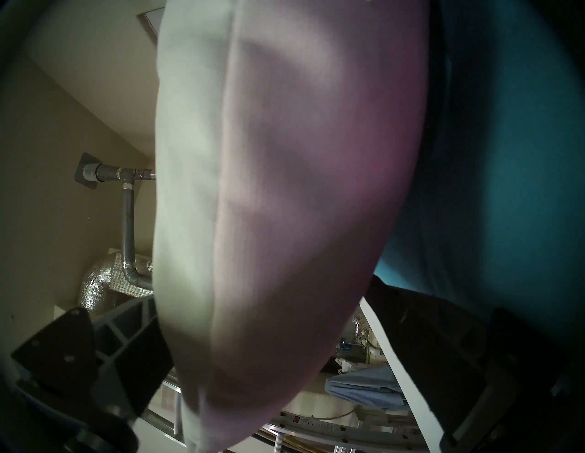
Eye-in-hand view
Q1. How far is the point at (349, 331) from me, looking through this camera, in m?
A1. Around 1.553 meters.

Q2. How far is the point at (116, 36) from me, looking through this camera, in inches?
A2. 36.7 inches.

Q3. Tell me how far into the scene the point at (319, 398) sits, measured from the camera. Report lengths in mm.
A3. Depth: 1236 millimeters.

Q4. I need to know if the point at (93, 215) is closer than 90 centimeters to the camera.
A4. no

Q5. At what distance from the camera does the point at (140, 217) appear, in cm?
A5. Looks like 238.3 centimeters.

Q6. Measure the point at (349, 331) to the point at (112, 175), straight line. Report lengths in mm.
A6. Close to 2330 millimeters.

